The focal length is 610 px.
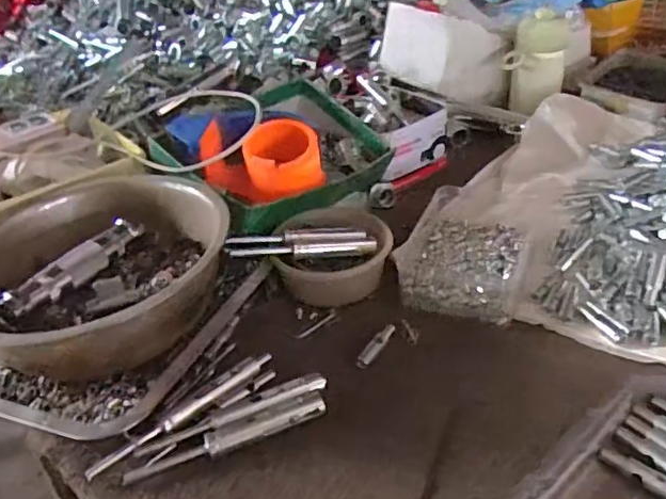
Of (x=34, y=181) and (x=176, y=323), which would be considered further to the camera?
(x=34, y=181)

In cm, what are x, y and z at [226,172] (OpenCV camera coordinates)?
(-11.2, -8.2, 63.9)

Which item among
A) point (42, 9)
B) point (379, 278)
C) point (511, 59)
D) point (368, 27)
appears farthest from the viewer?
point (42, 9)

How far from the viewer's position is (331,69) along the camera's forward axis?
835 millimetres

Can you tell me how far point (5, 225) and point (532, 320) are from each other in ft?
1.502

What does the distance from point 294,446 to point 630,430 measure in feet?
0.745

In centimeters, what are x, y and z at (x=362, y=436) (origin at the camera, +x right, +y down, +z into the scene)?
(2.1, 13.5, 43.8)

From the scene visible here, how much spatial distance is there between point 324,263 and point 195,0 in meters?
0.720

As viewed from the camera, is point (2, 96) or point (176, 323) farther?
point (2, 96)

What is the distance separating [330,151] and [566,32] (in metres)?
0.363

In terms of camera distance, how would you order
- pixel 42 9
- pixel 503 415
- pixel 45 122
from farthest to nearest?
pixel 42 9
pixel 45 122
pixel 503 415

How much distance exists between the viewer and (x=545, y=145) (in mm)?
733

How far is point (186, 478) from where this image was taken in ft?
1.346

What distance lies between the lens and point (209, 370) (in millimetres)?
494

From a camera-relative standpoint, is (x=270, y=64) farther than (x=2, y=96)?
No

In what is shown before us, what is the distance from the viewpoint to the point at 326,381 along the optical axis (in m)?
0.468

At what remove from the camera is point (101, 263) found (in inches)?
19.61

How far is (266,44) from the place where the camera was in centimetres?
90.7

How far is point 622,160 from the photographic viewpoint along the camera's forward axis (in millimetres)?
723

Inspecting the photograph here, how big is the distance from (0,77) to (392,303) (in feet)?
3.280

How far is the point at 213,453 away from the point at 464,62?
623 millimetres

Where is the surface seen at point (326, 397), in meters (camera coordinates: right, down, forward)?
(-0.005, 0.112, 0.459)

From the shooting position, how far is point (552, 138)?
2.454 feet
